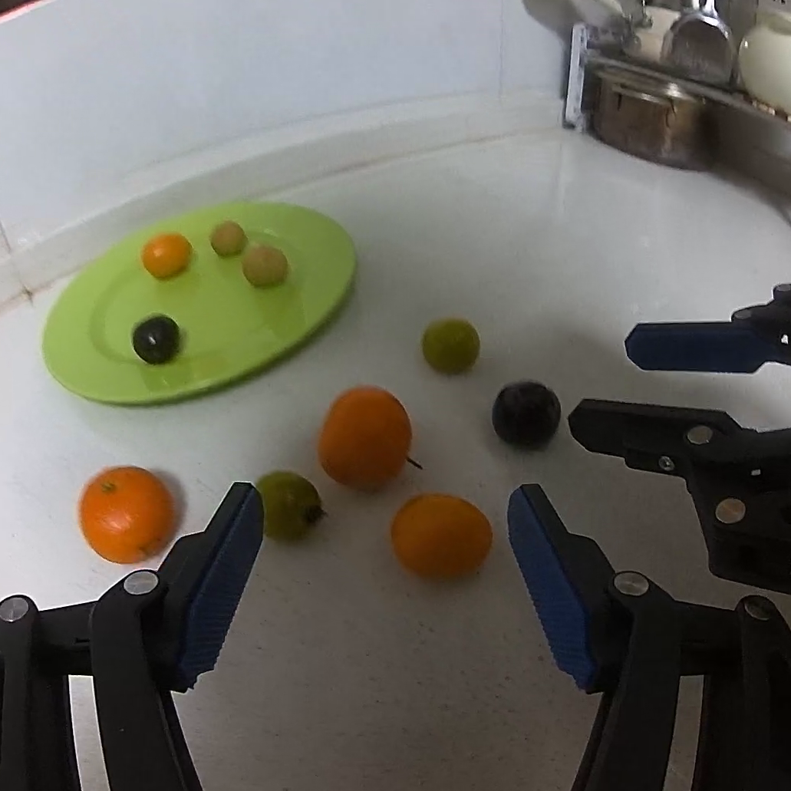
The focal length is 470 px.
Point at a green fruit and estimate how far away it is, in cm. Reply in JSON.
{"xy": [290, 499], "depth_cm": 16.4}
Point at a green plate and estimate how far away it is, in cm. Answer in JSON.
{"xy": [235, 325], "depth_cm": 27.1}
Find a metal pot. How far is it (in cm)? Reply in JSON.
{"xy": [648, 117], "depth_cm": 46.9}
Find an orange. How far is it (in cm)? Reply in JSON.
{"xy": [123, 502], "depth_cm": 15.4}
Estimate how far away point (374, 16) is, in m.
0.382
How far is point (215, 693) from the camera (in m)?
0.129
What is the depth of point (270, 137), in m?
0.407
